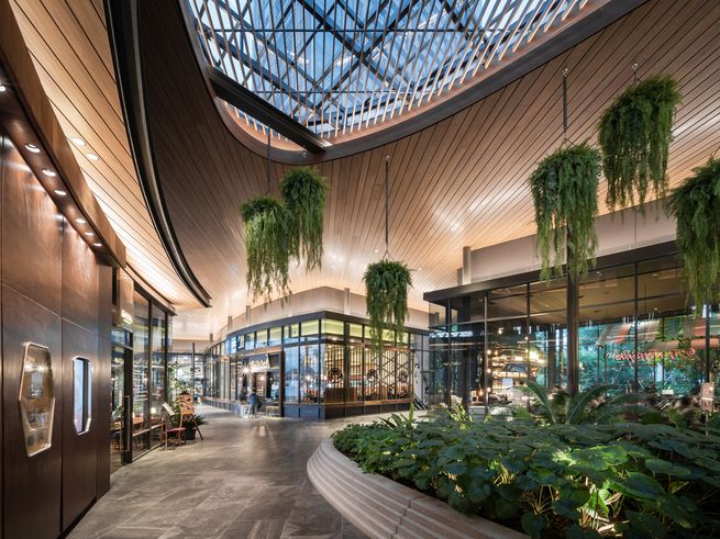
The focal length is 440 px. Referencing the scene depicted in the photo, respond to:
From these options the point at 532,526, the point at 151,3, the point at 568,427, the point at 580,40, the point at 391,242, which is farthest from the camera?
the point at 391,242

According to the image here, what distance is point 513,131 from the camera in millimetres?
6710

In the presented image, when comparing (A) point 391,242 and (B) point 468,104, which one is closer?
(B) point 468,104

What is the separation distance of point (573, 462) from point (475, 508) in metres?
0.85

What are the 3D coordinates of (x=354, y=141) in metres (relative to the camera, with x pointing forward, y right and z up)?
(7.31, -0.10, 2.14)

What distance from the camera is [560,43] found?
5073 millimetres

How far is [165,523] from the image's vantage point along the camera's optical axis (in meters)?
4.98

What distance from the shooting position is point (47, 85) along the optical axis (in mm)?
3597

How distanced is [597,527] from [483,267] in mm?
10451

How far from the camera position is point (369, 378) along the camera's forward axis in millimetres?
19074

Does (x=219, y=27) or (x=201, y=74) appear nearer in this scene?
(x=201, y=74)

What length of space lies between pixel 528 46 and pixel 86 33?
4.91 metres

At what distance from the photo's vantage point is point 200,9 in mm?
4857

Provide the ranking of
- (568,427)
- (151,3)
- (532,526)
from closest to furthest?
(532,526)
(151,3)
(568,427)

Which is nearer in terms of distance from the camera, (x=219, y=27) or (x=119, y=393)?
(x=219, y=27)

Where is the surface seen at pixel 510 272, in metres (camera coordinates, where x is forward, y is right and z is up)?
(12.49, 4.23, -0.09)

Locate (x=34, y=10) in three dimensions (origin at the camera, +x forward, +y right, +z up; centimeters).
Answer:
(283, -212, 169)

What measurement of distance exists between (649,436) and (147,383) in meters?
10.3

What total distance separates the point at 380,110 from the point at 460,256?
7236mm

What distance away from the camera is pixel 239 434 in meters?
12.7

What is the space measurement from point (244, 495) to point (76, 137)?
489 centimetres

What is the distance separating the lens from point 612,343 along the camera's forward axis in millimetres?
9710

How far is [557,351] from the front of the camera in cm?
1092
